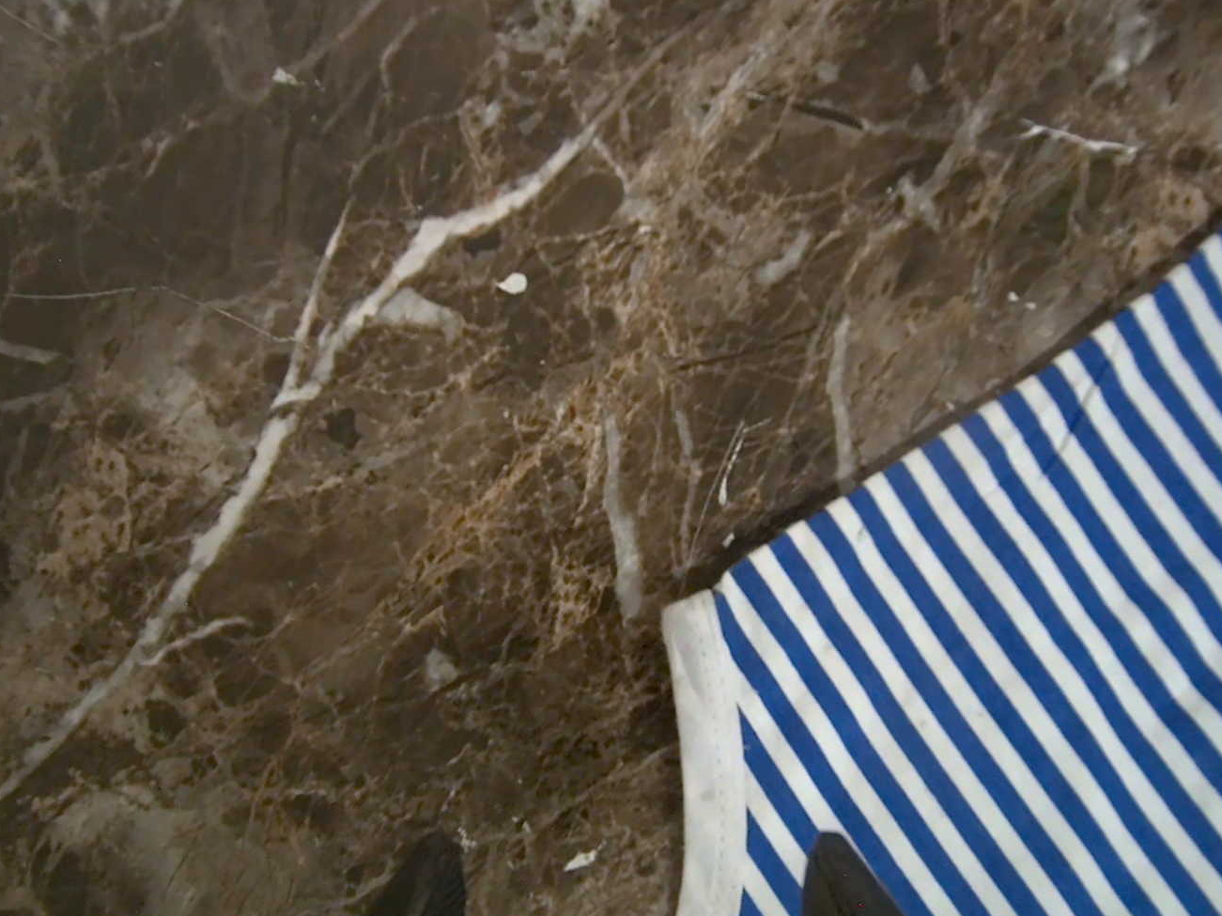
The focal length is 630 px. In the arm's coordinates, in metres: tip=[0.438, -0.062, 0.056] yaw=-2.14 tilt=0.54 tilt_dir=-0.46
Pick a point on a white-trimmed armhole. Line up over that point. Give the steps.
White-trimmed armhole: at (705, 678)
Spot straight below the gripper: (645, 767)
Offset right in the image: about 0.012 m
Offset up in the image: about 0.020 m
Image right, in the arm's axes = (cos(yaw), sin(yaw)) = (cos(-2.14), sin(-2.14)) = (-0.539, -0.842)
Image up, in the arm's axes = (-sin(yaw), cos(yaw)) = (0.842, -0.539)
Move = offset right * image right + offset up * image up = 0.012 * (-0.539, -0.842) + 0.020 * (0.842, -0.539) = (0.010, -0.021) m
Goal = tip + move = (0.438, -0.062) + (0.010, -0.021) = (0.448, -0.083) m
Length of the move = sqrt(0.010^2 + (-0.021)^2) = 0.023 m
Lined up before the move (within 0.02 m)? 0.023 >= 0.02, so no
